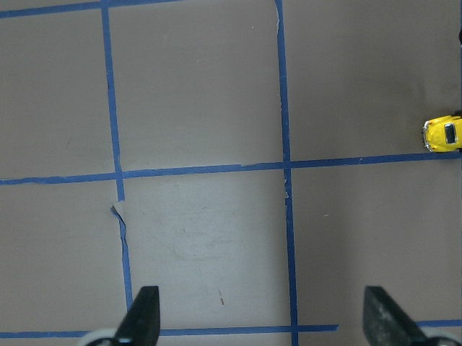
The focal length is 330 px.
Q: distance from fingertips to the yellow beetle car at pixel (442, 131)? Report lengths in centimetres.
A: 38.5 centimetres
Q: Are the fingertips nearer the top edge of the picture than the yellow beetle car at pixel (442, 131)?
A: no
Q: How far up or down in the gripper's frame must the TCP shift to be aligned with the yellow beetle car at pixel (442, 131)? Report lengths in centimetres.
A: 8.4 centimetres up
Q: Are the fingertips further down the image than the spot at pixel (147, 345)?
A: no
